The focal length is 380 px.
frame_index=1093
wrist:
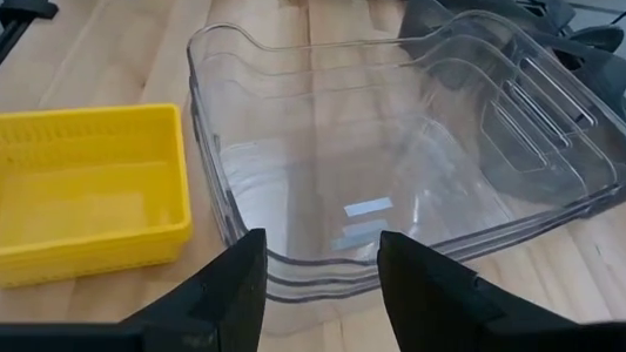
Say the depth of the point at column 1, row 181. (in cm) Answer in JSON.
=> {"estimate_cm": 27.7}
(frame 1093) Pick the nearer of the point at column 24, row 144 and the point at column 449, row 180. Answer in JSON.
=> {"estimate": "point at column 24, row 144"}
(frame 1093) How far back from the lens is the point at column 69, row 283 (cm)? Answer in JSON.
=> {"estimate_cm": 26.2}
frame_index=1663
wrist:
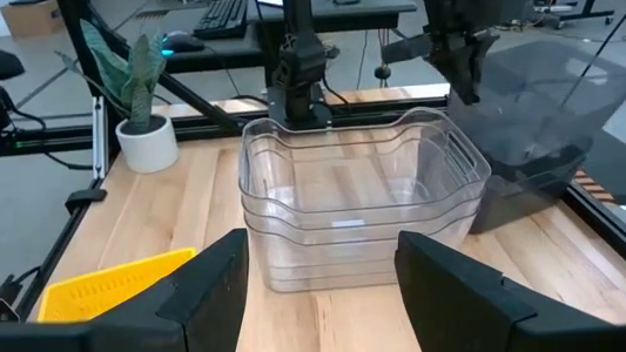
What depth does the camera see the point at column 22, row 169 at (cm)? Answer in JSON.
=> {"estimate_cm": 219.9}
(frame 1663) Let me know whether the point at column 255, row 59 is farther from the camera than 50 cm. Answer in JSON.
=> {"estimate": true}
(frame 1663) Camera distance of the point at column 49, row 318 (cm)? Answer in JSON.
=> {"estimate_cm": 34.8}
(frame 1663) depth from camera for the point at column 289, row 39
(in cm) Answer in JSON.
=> {"estimate_cm": 67.1}
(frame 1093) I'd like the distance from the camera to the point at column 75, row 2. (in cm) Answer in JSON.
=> {"estimate_cm": 45.9}
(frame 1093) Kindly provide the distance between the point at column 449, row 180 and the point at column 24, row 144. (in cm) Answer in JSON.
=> {"estimate_cm": 38.1}
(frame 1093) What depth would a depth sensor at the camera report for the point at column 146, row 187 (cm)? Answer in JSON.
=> {"estimate_cm": 31.4}
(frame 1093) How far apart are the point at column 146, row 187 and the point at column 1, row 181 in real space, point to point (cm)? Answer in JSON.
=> {"estimate_cm": 10.6}
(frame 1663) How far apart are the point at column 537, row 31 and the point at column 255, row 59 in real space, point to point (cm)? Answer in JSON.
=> {"estimate_cm": 397.4}
